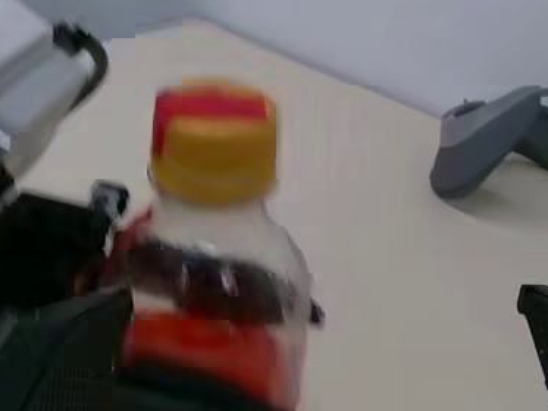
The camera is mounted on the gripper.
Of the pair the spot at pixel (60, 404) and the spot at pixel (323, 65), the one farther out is the spot at pixel (323, 65).
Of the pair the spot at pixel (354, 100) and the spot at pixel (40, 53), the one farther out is the spot at pixel (354, 100).
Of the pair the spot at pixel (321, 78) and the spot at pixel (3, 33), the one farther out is the spot at pixel (321, 78).
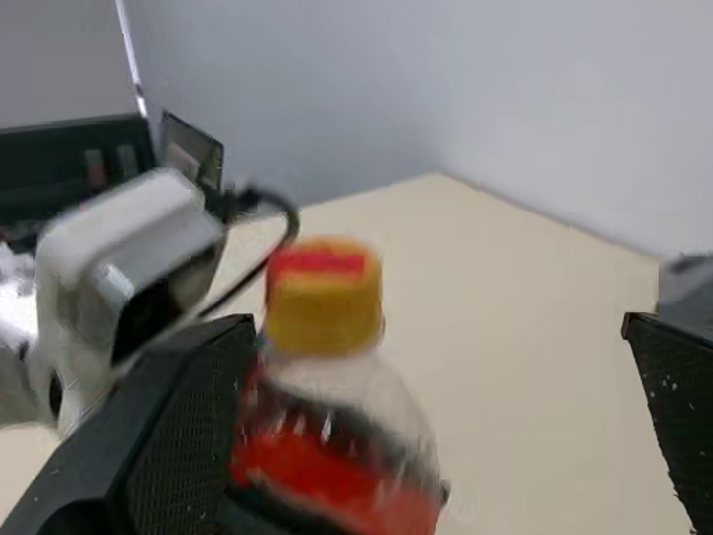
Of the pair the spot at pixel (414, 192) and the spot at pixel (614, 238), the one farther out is the spot at pixel (414, 192).
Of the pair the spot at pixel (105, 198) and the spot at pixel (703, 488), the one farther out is the spot at pixel (105, 198).
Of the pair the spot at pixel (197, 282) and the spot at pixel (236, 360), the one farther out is the spot at pixel (197, 282).
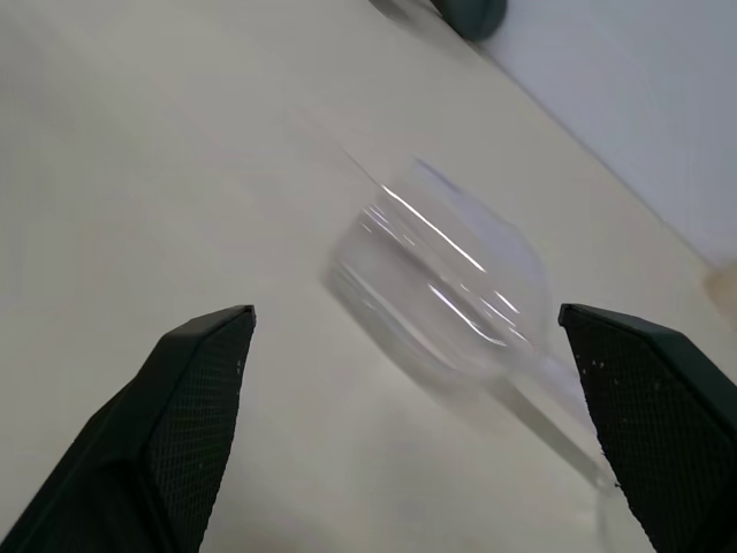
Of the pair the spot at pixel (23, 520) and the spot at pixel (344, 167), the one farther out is the spot at pixel (344, 167).
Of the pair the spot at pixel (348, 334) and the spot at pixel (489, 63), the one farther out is the spot at pixel (489, 63).
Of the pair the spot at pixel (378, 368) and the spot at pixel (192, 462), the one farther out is the spot at pixel (378, 368).
